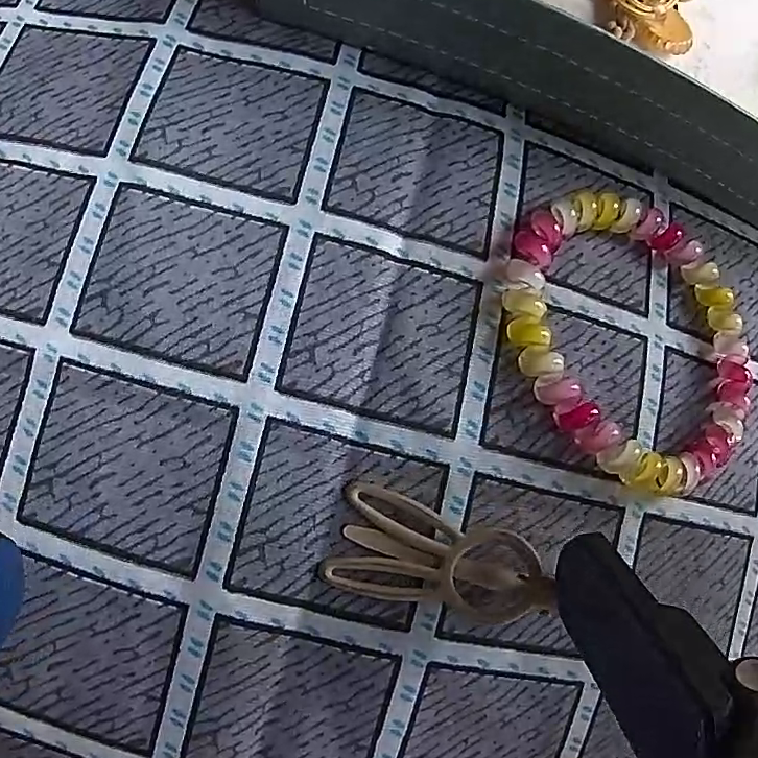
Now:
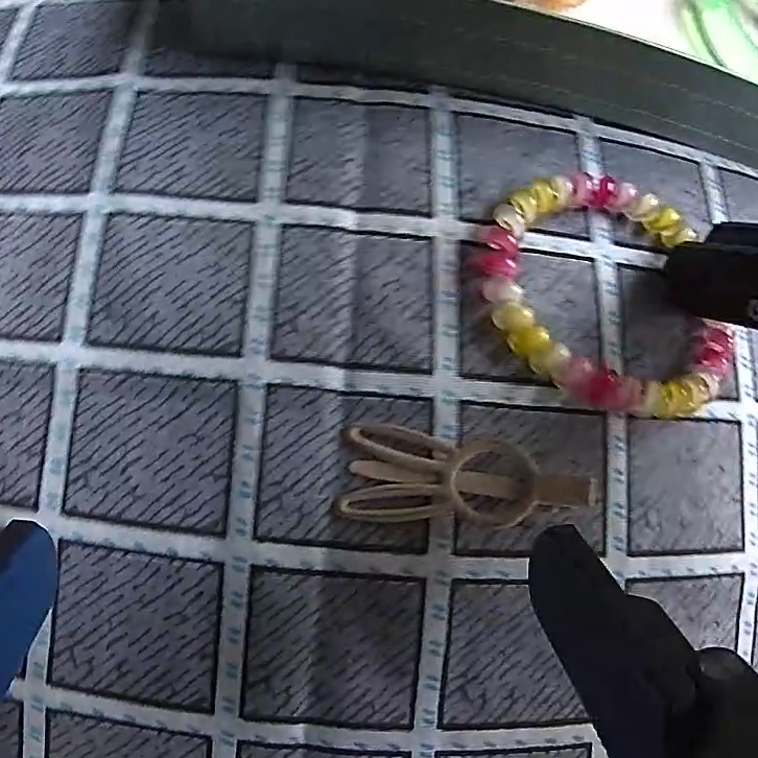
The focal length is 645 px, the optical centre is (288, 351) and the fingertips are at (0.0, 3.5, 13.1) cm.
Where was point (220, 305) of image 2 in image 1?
[232, 316]
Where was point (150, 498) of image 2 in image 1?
[119, 521]
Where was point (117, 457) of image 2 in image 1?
[88, 468]
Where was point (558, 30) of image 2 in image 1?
[652, 75]
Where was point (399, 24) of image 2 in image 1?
[484, 31]
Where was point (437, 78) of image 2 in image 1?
[515, 100]
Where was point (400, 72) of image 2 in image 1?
[476, 85]
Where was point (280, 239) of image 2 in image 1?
[311, 252]
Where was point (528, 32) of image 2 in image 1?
[621, 70]
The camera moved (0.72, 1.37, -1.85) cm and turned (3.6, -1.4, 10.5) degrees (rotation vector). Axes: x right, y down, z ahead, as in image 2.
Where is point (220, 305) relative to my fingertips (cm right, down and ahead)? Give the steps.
Same point in image 1: (232, 316)
Lens distortion: small
Without the rotation = (232, 316) rotated by (-3.6, 1.4, -10.5) degrees = (246, 366)
Disparity in y = 366 − 305 = 61 px
Pixels from centre = 366 − 351 = 15 px
Depth = (focal length × move down − pixels from centre × move ahead) / disparity = (645 × 1.37 − 15 × (-1.85)) / 61 = (883.65 − (-27.75)) / 61 = 911.4 / 61 = 14.9 cm
Right of the camera = (x − centre x) × depth / focal length = (220 − 288) × 14.9 / 645 = -1.6 cm
Down from the camera = (y − centre y) × depth / focal length = (305 − 351) × 14.9 / 645 = -1.1 cm
From the fingertips = (right, down, depth) − fingertips = (-1.6, -1.1, 14.9) − (0.0, 3.5, 13.1) = (-1.6, -4.6, 1.8) cm
Between the fingers? no
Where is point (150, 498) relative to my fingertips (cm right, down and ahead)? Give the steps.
Same point in image 1: (119, 521)
Lens distortion: small
Without the rotation = (119, 521) rotated by (-3.6, 1.4, -10.5) degrees = (170, 591)
Disparity in y = 591 − 498 = 93 px
Pixels from centre = 591 − 351 = 240 px
Depth = (focal length × move down − pixels from centre × move ahead) / disparity = (645 × 1.37 − 240 × (-1.85)) / 93 = (883.65 − (-444)) / 93 = 1327.65 / 93 = 14.3 cm
Right of the camera ≈ -3.2 cm
Down from the camera ≈ 3.4 cm
From the fingertips = (right, down, depth) − fingertips = (-3.2, 3.4, 14.3) − (0.0, 3.5, 13.1) = (-3.2, -0.1, 1.2) cm
Between the fingers? maybe
